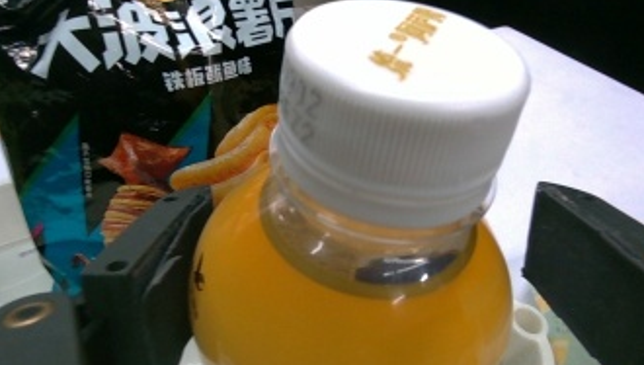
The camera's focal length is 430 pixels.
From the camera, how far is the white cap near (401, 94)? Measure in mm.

roughly 49 millimetres

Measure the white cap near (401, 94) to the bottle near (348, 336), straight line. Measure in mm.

roughly 36 millimetres

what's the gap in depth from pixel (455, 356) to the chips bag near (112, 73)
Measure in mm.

roughly 77 millimetres

